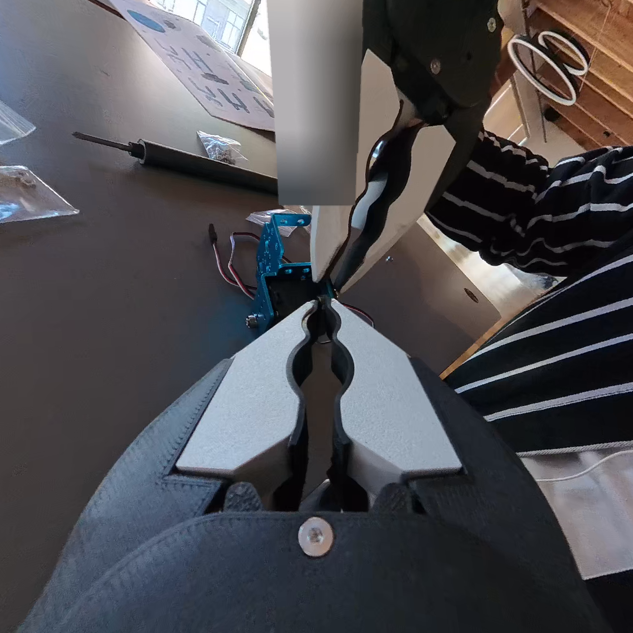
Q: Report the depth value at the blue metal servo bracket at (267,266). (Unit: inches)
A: approx. 6.6 in
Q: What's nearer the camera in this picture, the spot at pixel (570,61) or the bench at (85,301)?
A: the bench at (85,301)
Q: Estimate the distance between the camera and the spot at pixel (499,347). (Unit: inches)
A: approx. 10.3 in
